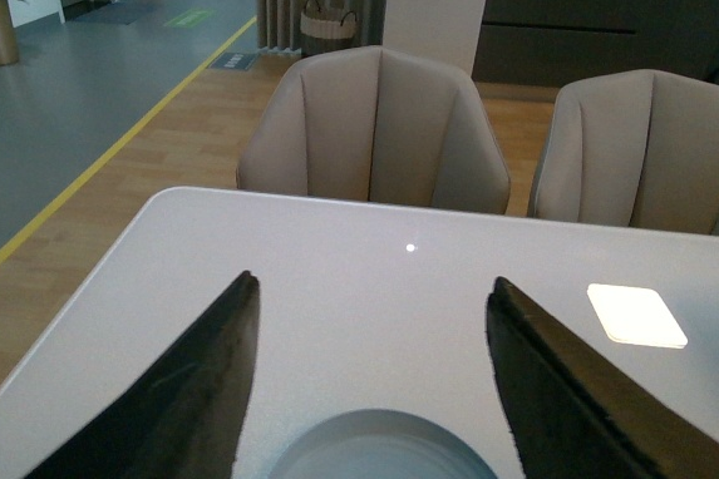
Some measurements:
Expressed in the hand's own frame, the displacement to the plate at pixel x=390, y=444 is 5 cm to the right, 34 cm down and 18 cm forward.
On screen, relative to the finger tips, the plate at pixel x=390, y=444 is lower.
